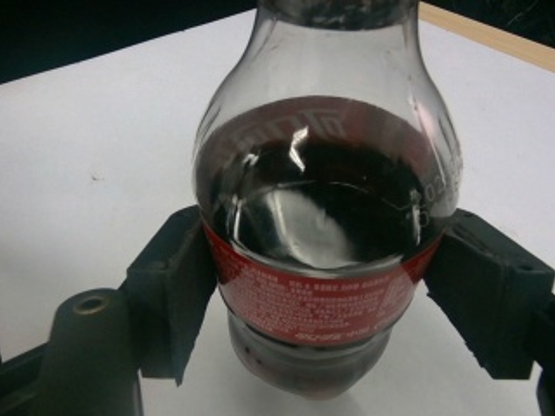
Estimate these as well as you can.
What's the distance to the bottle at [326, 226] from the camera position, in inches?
The camera is 2.7in from the bottle at [326, 226].

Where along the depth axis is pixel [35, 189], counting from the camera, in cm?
About 28.0cm from the camera.

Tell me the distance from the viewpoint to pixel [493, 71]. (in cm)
35.4cm from the camera.

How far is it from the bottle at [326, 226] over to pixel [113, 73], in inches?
Just about 15.7in.

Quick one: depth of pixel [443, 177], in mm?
Estimated at 75mm.

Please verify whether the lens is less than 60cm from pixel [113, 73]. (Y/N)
Y

